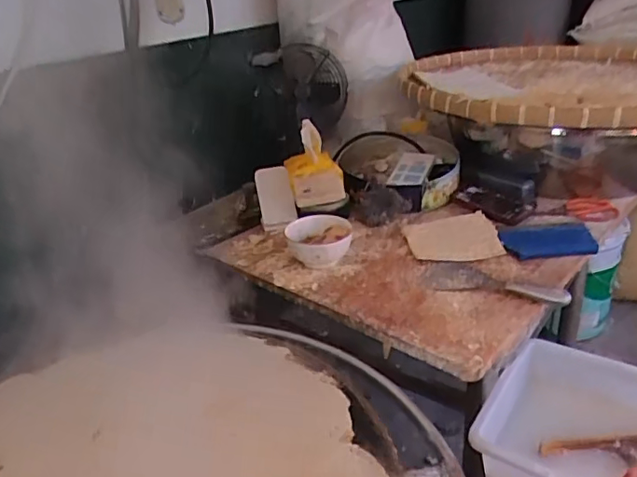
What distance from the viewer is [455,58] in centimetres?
135.1

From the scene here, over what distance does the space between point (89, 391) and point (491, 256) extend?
25.63 inches

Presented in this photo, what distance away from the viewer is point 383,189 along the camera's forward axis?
1.116 meters

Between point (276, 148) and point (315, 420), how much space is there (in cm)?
96.9

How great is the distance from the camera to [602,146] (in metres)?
1.028

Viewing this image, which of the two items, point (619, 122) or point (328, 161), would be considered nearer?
point (619, 122)

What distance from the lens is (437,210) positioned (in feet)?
3.656

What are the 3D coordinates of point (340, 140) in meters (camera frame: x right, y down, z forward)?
(0.059, -0.261, 1.467)

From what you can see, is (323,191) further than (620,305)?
No

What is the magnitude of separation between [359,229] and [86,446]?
0.617 m

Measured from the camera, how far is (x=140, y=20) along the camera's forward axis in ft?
4.099

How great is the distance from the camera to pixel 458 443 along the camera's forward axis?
4.280 ft

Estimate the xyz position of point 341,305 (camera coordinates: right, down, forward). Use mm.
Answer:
(36, 104, 862)

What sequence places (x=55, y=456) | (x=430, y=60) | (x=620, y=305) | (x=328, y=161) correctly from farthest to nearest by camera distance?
(x=620, y=305)
(x=430, y=60)
(x=328, y=161)
(x=55, y=456)

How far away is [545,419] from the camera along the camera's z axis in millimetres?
853

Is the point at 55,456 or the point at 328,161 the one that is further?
the point at 328,161

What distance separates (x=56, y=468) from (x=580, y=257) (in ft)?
2.661

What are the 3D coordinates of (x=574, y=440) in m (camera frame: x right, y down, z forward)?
(0.383, 0.303, 0.831)

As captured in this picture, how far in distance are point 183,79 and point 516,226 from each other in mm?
808

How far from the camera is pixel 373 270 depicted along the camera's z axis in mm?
948

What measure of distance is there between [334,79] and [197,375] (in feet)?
3.430

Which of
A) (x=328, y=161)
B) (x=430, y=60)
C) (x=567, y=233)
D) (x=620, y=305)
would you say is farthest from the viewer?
(x=620, y=305)

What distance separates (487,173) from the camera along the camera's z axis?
1.115 metres
